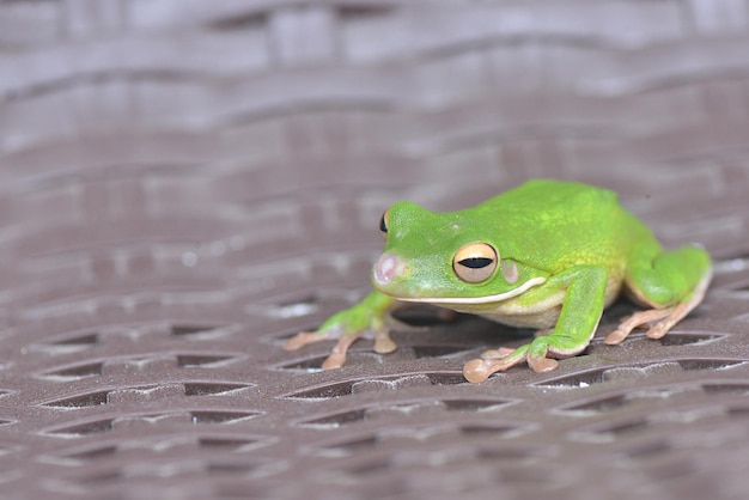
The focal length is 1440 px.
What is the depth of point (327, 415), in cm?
24.4
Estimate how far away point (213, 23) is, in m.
0.374
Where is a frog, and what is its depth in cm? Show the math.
Location: (524, 275)
Endpoints: (287, 340), (707, 261)
Size in pixels = √((707 - 287)² + (340 - 261)²) = 427 px
Physical size ≈ 8.0 cm
Distance from the camera = focal length · physical size / size in pixels = 1440 · 8.0 / 427 = 27.0 cm
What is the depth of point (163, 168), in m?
0.357
